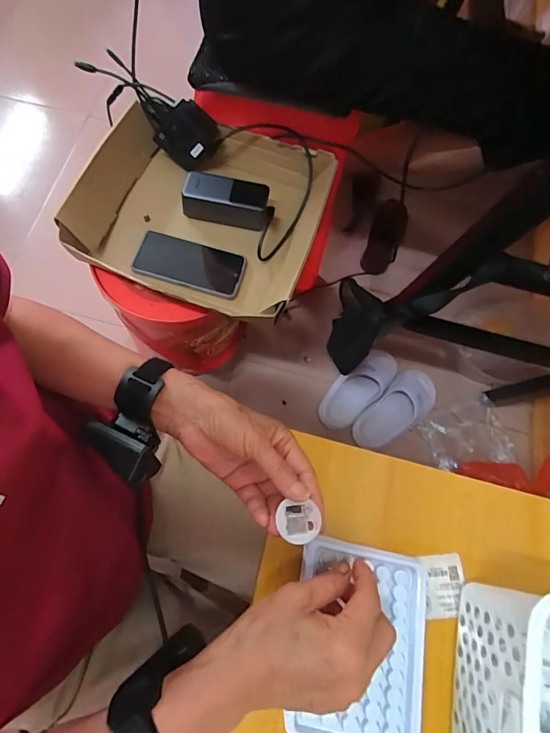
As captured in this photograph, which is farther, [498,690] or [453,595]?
[453,595]

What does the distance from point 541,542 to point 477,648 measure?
13.3 centimetres

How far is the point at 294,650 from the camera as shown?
10.22 inches

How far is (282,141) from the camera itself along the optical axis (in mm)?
623

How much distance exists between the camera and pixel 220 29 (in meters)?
0.461

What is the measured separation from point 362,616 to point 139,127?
0.679 m

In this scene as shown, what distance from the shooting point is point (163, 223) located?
0.604m

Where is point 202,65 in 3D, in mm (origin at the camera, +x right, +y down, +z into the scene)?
(-104, -422, 522)

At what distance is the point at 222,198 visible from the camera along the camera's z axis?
1.897ft

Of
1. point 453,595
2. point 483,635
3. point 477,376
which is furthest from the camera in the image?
point 477,376

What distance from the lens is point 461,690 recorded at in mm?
358

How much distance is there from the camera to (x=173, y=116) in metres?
0.577

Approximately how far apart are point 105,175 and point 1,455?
0.524 m

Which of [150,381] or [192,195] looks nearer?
[150,381]

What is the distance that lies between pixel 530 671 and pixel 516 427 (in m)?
0.813

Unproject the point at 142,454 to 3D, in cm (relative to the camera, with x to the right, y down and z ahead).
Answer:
(-10.7, 6.7, 31.1)

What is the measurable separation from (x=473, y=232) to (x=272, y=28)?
33.2 centimetres

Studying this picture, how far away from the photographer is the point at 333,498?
392 mm

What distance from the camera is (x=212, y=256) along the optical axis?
0.606m

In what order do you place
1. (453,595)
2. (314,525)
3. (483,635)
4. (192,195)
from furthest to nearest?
(192,195) → (453,595) → (483,635) → (314,525)

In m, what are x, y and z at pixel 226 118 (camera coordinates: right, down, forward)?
(-0.081, -0.395, 0.604)

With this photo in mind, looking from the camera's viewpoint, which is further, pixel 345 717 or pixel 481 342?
pixel 481 342

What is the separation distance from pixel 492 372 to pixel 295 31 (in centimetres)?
77.6
